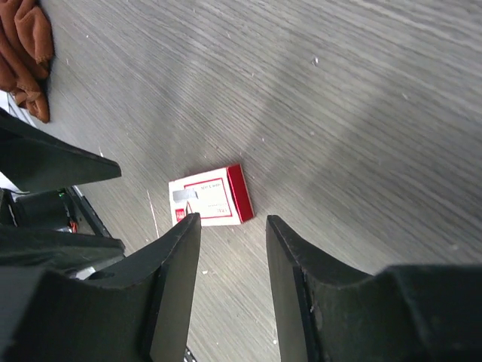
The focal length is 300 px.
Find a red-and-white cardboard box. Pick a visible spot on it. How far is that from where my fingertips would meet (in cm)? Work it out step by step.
Where the fingertips would meet: at (232, 220), depth ≈ 14.9 cm
Red-and-white cardboard box: at (215, 194), depth ≈ 19.5 cm
Ahead = object depth − fingertip depth = 19.5 − 14.9 = 4.6 cm
Right of the fingertips ≈ -1.2 cm
Down from the fingertips ≈ -1.1 cm
Straight-line distance = √(ahead² + right² + down²) = √(4.6² + (-1.2)² + (-1.1)²) = 4.9 cm
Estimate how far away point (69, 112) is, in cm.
38.1
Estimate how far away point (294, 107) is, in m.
0.157
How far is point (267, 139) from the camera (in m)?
0.174
